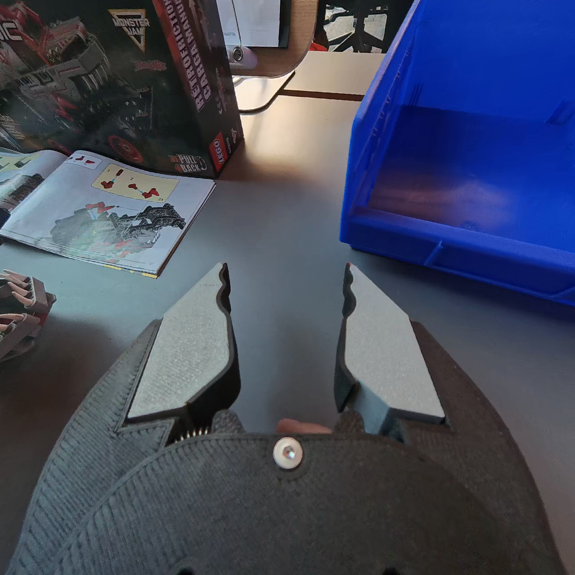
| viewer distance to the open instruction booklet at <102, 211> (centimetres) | 25.0 |
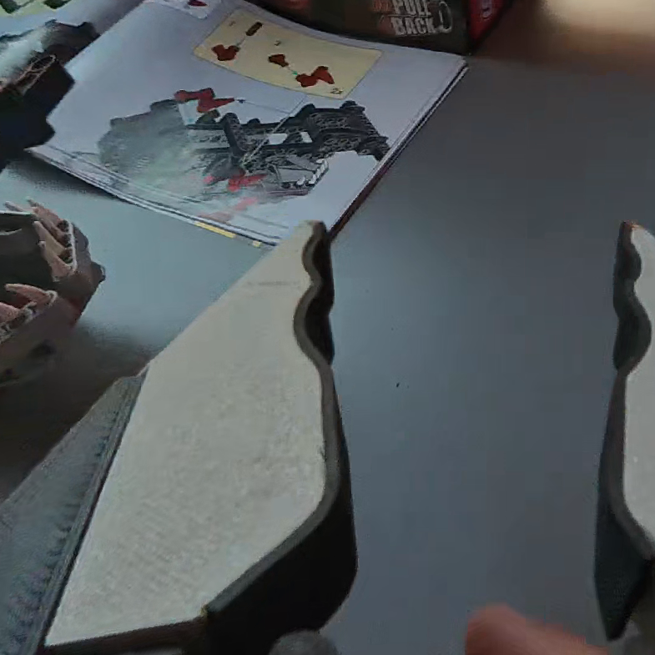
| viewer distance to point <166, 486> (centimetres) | 8.3 |
